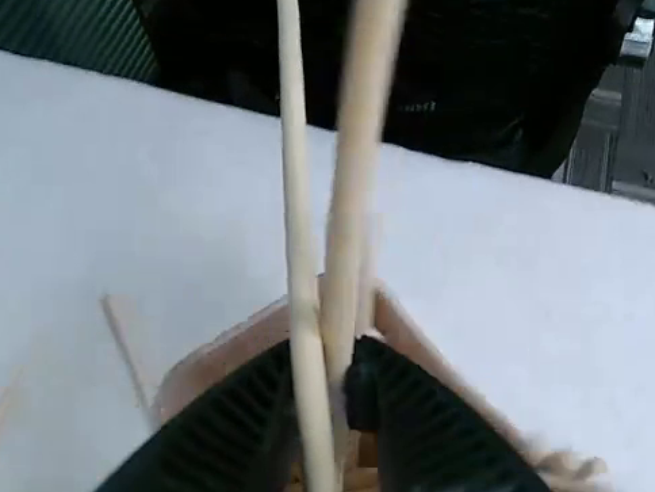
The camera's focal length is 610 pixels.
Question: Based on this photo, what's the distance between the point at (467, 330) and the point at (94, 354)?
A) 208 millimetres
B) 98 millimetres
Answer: A

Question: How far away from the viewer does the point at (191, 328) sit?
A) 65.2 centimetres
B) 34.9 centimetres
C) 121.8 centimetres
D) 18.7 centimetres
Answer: B

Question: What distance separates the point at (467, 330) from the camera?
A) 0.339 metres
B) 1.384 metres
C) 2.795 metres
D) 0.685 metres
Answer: A

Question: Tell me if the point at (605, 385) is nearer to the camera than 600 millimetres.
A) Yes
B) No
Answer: A

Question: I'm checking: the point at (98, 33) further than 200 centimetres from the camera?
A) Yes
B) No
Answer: B

